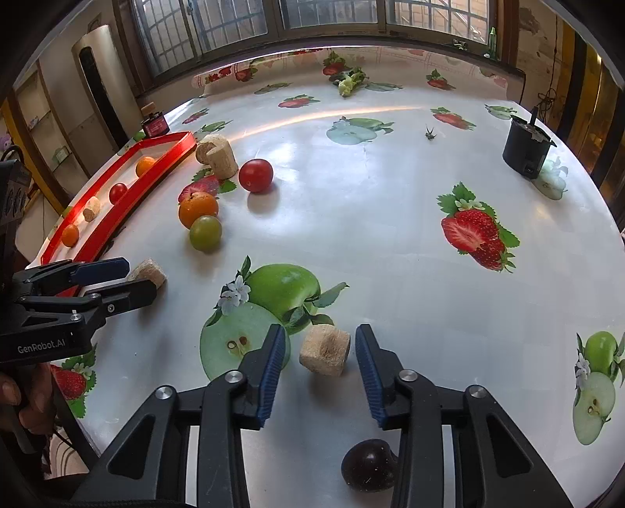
Is it true or false that the beige chunk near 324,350 lies on the side of the orange near 200,203 opposite the left? Answer in JSON. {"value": "true"}
Would the orange near 200,203 have a smaller row number than the beige chunk in an image array where row 0 is the top? Answer in JSON. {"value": "yes"}
If this photo were turned upside down, would the orange near 200,203 show up to the left or right of the beige chunk? Answer in JSON. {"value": "right"}
Suppose someone stood far beyond both objects, looking straight back toward the camera. Which would be farther from them, the orange near 200,203 or the beige chunk? Answer in JSON. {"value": "the beige chunk"}
If the camera's view of one object were obstructed by the other after lining them up, which would be getting obstructed, the orange near 200,203 or the beige chunk? Answer in JSON. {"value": "the orange"}
